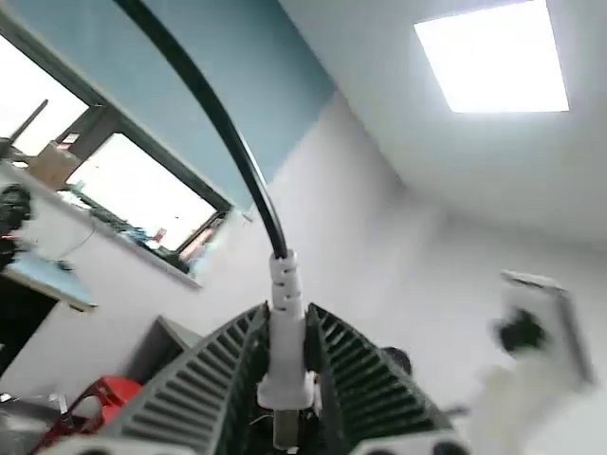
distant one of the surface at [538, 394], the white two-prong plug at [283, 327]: surface at [538, 394]
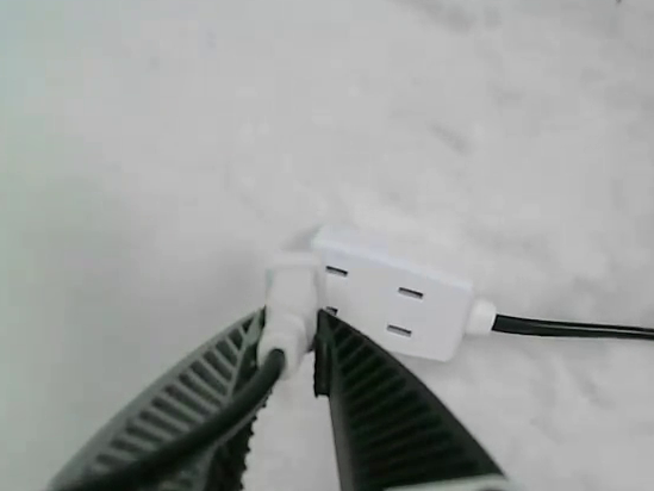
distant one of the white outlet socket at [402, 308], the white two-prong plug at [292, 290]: white outlet socket
